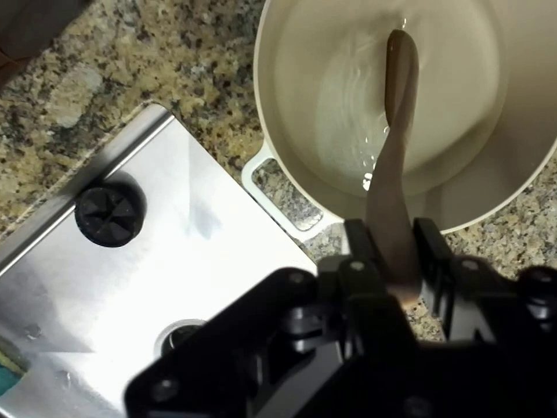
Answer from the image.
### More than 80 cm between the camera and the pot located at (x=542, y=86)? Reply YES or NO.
NO

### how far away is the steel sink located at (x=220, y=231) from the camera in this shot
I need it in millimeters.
608 mm

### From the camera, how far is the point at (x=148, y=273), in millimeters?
624 mm

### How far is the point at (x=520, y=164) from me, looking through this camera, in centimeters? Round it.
34 cm

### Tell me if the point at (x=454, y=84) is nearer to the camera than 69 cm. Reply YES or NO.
YES

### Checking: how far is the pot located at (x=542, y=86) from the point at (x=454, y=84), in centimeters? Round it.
8 cm

